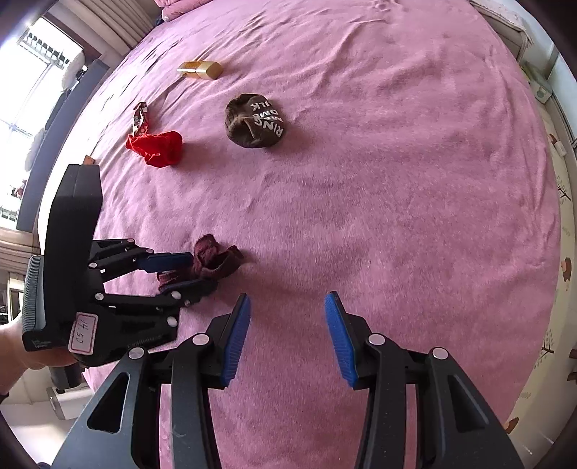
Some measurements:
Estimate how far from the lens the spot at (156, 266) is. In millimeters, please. 183 millimeters.
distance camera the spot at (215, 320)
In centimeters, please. 9.4 centimeters or so.
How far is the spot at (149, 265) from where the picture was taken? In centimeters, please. Somewhere near 17.8 centimeters.
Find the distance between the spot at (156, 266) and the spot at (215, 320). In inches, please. Roughly 5.0 inches in a straight line.
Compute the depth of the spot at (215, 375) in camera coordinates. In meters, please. 0.063 meters from the camera.
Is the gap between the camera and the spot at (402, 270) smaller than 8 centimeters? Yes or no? No
